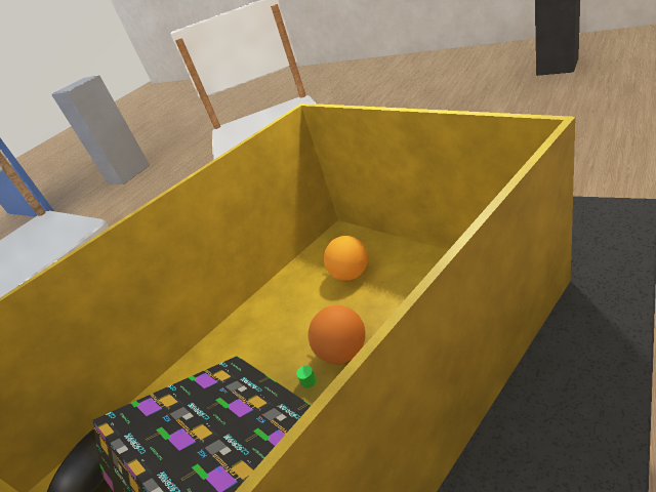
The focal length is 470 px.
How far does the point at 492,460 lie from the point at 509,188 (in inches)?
10.04

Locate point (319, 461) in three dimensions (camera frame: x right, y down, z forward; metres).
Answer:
(-0.005, 0.131, 0.285)

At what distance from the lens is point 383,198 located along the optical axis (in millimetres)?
719

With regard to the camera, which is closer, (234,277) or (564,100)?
(234,277)

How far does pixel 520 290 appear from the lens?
46.5 cm

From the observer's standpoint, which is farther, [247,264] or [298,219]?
[298,219]

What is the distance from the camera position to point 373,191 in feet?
2.378

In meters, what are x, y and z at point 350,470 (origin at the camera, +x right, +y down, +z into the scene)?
(0.015, 0.151, 0.314)

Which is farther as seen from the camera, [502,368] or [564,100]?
[564,100]

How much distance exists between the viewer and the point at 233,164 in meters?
0.654

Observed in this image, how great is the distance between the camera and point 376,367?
0.307 metres

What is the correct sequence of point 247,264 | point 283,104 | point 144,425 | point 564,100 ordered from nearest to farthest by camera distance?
point 144,425
point 247,264
point 283,104
point 564,100

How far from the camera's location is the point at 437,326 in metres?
0.355

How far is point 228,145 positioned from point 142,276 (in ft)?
4.076

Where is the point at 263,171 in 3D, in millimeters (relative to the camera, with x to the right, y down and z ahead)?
(-95, -110, 696)

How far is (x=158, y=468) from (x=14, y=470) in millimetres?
278

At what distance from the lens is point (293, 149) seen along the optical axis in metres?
0.726

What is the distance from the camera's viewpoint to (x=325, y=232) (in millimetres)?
821

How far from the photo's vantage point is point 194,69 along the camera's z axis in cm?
181.0

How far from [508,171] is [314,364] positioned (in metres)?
0.330

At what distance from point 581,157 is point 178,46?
162.4cm

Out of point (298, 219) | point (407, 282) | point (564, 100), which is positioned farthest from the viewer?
point (564, 100)

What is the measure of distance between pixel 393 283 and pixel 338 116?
0.252 meters
